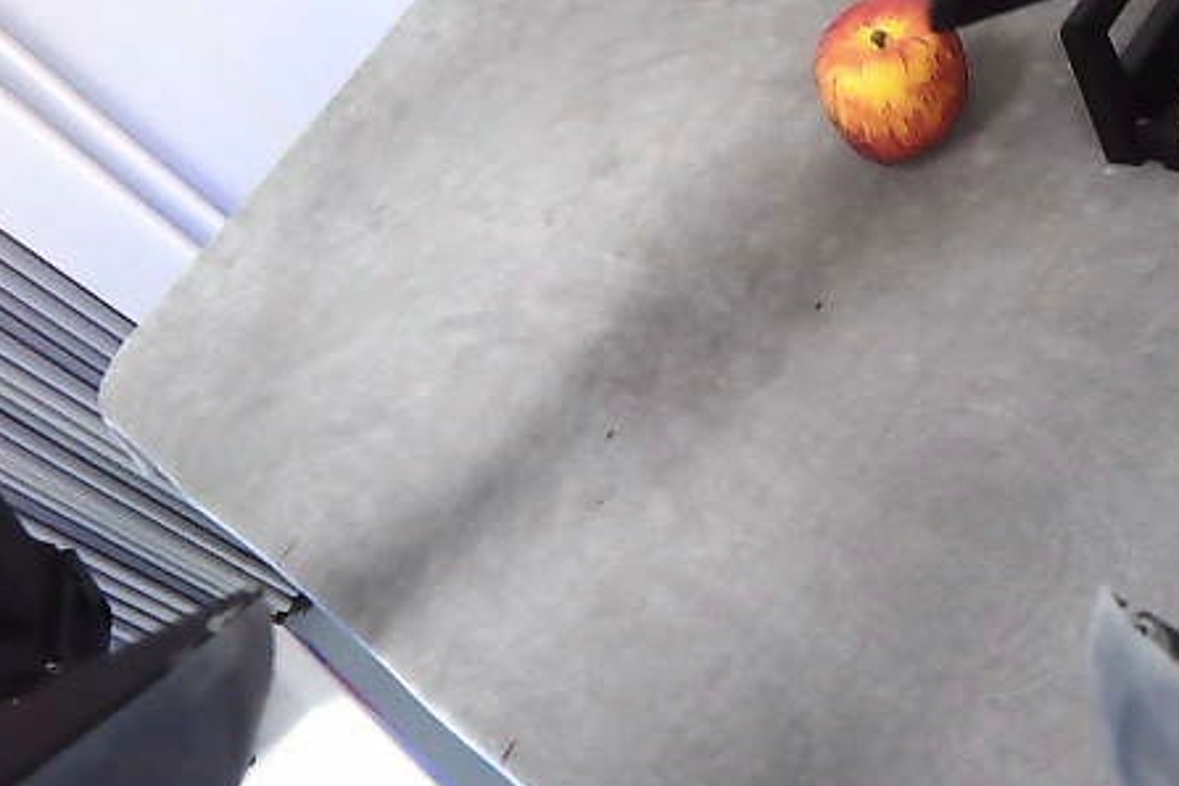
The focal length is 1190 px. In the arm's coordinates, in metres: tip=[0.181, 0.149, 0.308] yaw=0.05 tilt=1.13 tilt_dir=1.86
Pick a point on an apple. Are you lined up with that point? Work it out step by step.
Apple: pixel (892, 80)
Spot straight below the gripper: below the image
Offset right in the image ≈ -0.016 m
Offset up in the image ≈ 0.390 m
Image right, in the arm's axes = (cos(yaw), sin(yaw)) = (cos(0.05), sin(0.05)) = (0.999, 0.050)
Image up, in the arm's axes = (-sin(yaw), cos(yaw)) = (-0.050, 0.999)
Move = offset right * image right + offset up * image up = -0.016 * (0.999, 0.050) + 0.390 * (-0.050, 0.999) = (-0.035, 0.389) m
Goal = tip + move = (0.181, 0.149) + (-0.035, 0.389) = (0.146, 0.538) m
Length of the move = sqrt((-0.035)^2 + 0.389^2) = 0.391 m
Lined up (within 0.02 m)? 0.391 >= 0.02, so no
